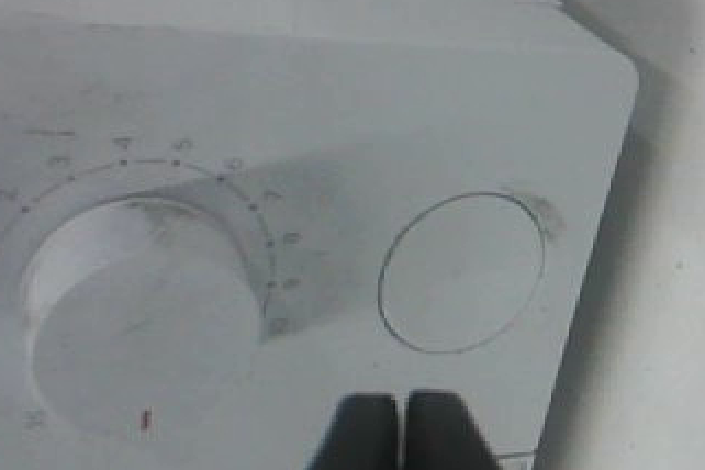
How wide is the round white button at pixel column 462, row 273, so I know how far to open the claw? ~3.5 centimeters.
From the camera, how far is the round white button at pixel column 462, row 273? ~21.2 centimeters.
